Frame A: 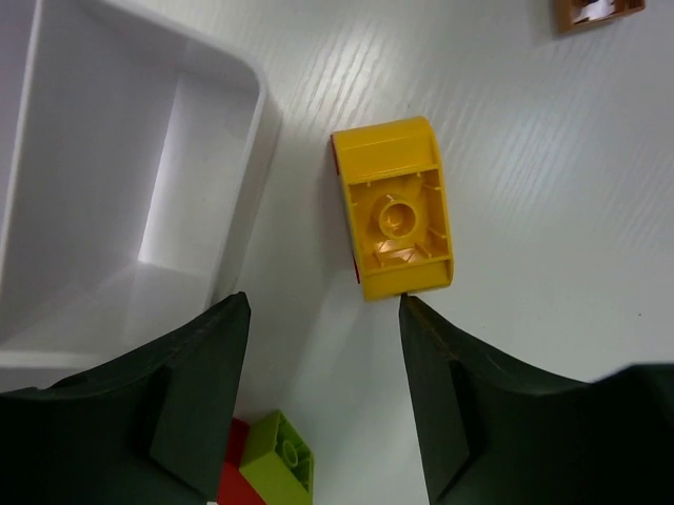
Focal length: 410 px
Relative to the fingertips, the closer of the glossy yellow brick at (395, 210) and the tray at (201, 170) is the glossy yellow brick.
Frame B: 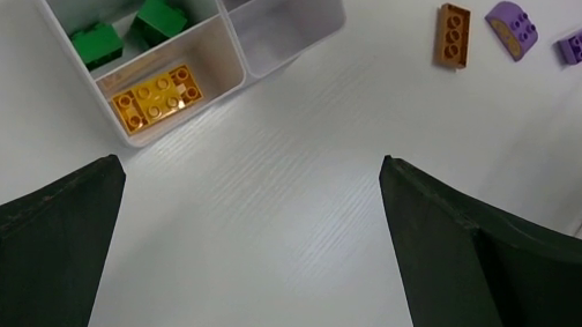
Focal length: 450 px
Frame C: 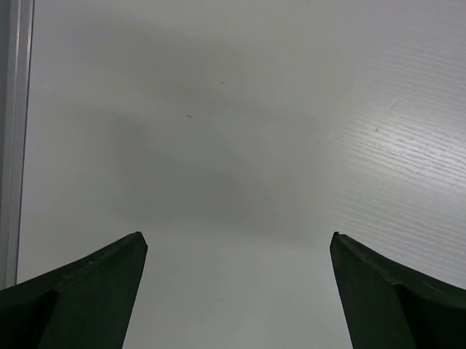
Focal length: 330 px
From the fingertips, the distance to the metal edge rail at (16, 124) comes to 25.3 centimeters.
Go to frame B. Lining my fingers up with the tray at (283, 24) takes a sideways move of 2.1 centimeters to the right.
